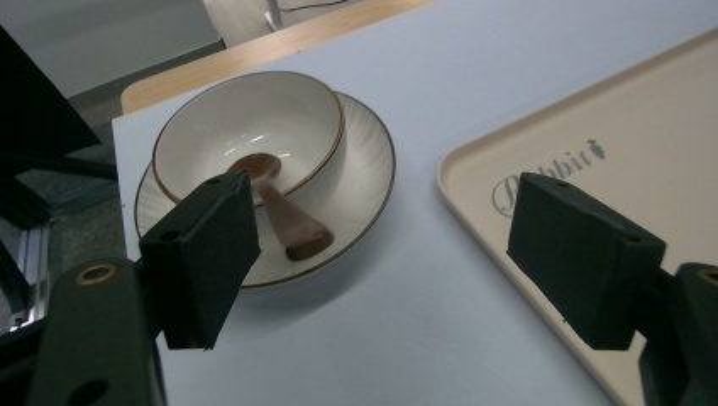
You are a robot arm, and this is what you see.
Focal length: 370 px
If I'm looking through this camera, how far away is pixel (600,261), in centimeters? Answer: 7.7 centimeters
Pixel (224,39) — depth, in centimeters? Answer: 175.3 centimeters
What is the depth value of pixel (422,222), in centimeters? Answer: 25.3 centimeters
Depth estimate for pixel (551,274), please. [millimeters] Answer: 92 millimeters
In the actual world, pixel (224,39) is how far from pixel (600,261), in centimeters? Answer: 198.2 centimeters
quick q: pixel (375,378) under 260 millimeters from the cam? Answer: Yes
